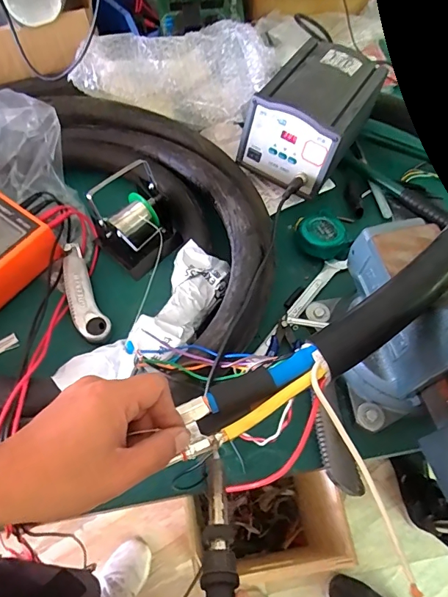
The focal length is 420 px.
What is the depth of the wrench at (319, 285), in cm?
54.9
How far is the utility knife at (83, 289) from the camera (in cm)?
51.9
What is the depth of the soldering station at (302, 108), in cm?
60.5
